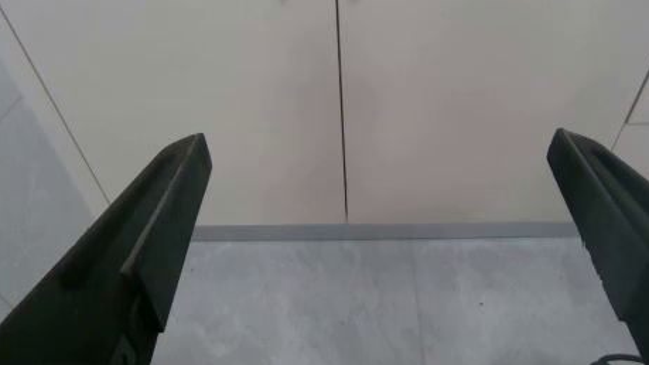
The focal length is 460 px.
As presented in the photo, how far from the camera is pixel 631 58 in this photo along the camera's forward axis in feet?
1.75

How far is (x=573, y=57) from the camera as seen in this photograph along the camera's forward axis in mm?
534

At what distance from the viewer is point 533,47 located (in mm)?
527

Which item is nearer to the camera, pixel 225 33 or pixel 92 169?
pixel 225 33

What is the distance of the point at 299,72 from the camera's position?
1.873 feet

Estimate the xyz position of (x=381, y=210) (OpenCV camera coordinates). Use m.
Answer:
(0.094, 0.045, 0.763)

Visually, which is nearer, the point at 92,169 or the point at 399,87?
the point at 399,87

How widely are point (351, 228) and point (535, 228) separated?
0.35 m

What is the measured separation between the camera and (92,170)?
722 millimetres

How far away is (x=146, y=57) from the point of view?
0.57 metres

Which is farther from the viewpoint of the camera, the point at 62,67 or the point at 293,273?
the point at 293,273

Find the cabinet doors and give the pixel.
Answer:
[348, 47]

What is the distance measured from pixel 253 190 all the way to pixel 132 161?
185mm

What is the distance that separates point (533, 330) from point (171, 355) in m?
0.61

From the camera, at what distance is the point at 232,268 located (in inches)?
35.45

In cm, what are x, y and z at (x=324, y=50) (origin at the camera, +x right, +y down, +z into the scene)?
(0.0, -15.8, 54.6)

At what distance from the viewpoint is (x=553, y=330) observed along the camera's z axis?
0.75 metres

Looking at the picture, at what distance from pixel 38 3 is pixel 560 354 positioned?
2.860ft
